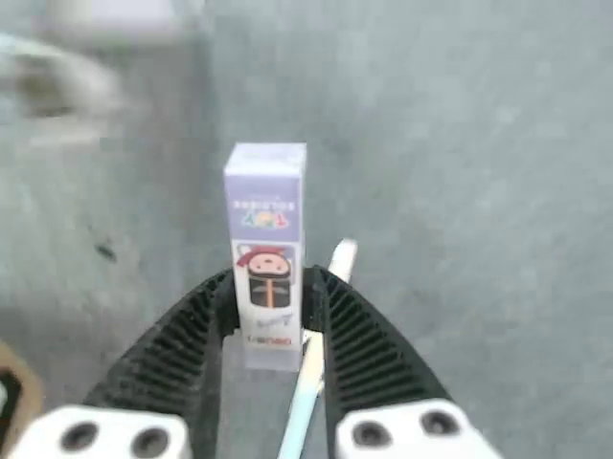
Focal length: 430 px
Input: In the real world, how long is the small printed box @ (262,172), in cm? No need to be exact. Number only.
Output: 7
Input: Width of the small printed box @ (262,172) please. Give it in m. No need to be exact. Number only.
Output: 0.02
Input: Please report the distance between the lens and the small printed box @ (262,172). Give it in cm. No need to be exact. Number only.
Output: 11
